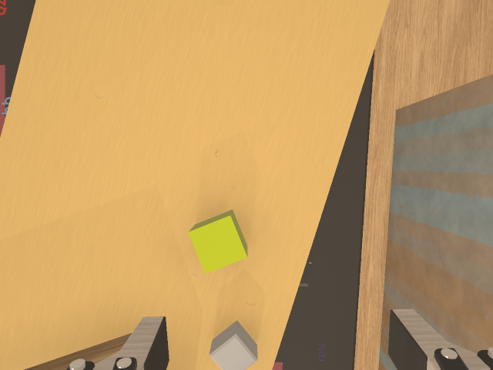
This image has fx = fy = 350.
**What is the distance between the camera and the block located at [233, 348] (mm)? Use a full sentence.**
The camera's distance to the block located at [233, 348] comes out to 216 millimetres.

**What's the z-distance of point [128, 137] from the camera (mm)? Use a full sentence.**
In camera coordinates, point [128, 137] has a depth of 231 millimetres.

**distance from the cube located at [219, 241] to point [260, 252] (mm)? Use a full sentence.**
The straight-line distance between the cube located at [219, 241] and point [260, 252] is 39 millimetres.

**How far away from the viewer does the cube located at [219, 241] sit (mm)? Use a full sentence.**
Seen from the camera, the cube located at [219, 241] lies at a depth of 207 millimetres.

